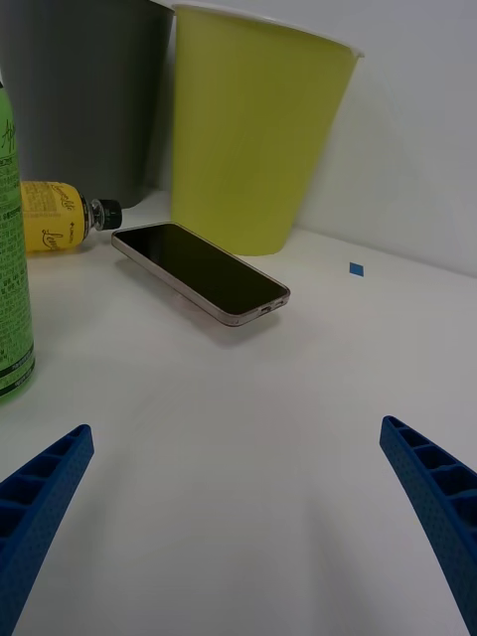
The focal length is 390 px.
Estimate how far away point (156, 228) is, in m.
0.392
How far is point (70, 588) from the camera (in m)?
0.157
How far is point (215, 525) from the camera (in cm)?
19.2
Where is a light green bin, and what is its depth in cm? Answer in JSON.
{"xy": [259, 130], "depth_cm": 39.0}
